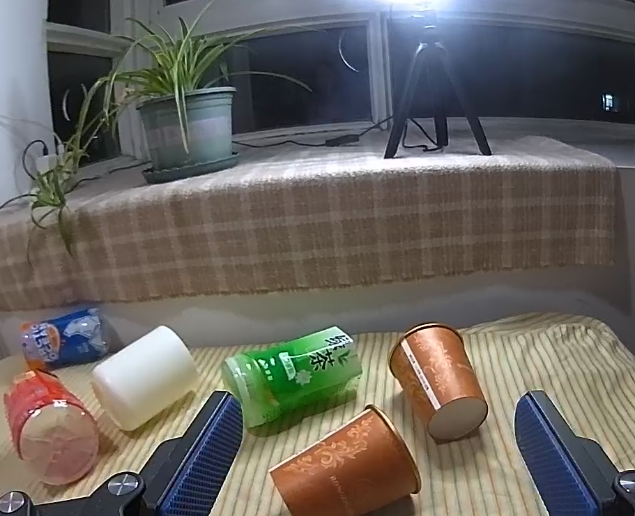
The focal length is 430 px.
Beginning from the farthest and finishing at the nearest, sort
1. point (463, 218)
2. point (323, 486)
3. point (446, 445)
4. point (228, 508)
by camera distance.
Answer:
1. point (463, 218)
2. point (446, 445)
3. point (228, 508)
4. point (323, 486)

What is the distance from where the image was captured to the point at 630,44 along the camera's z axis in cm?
99.1

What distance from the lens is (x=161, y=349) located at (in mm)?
387

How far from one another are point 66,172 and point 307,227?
30.8 centimetres

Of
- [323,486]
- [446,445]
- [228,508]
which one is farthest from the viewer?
[446,445]

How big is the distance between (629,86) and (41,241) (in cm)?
157.6

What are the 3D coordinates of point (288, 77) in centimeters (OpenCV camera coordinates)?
(-9.6, -51.8, 115.7)

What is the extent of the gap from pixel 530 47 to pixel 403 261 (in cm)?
101.4

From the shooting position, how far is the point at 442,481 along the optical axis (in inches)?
10.81

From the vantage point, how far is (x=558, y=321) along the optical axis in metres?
0.441

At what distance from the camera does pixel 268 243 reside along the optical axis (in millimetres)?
478

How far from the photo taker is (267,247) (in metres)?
0.480

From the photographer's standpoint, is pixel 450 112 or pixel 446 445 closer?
pixel 446 445

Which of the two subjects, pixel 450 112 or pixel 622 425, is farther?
pixel 450 112

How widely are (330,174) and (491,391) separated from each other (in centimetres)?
27.4

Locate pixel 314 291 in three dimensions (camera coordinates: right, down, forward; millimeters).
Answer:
(-3, 38, 498)

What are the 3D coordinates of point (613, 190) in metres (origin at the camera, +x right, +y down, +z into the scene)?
(0.347, -0.087, 0.417)

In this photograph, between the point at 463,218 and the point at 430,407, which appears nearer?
the point at 430,407

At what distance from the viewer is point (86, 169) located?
925 millimetres

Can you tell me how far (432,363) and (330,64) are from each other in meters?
1.029

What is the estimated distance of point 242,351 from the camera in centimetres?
49.4

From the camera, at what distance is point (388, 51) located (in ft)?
3.515

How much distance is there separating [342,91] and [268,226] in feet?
2.709
